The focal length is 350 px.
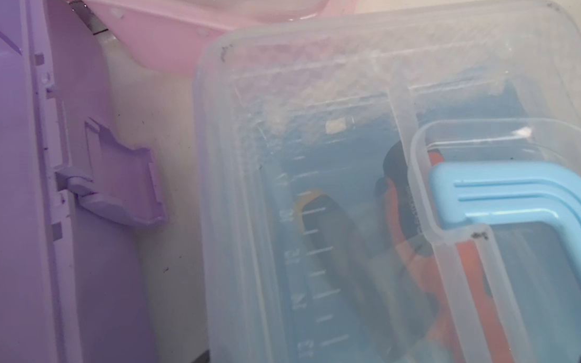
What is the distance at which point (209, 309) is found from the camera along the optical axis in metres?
0.094

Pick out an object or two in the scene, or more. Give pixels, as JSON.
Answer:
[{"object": "handle", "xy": [507, 203]}]

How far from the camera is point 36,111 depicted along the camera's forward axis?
0.598 feet

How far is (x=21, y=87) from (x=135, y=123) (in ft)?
0.270

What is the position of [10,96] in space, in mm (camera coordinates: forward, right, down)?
(284, -179, -55)

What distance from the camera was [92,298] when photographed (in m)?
0.166

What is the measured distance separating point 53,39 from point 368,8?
21.1cm

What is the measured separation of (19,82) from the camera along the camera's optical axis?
287 mm

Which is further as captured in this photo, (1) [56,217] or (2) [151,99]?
(2) [151,99]

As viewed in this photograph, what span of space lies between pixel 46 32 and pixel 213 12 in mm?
77

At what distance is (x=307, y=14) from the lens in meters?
0.195

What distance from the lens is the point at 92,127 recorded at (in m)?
0.210

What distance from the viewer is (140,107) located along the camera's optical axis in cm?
27.0

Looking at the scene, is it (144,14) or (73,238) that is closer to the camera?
(73,238)

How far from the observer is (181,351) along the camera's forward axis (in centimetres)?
21.3

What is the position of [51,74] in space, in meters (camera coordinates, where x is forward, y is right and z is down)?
(0.191, -0.106, -0.047)

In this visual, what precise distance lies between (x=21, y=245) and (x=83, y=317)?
0.383ft
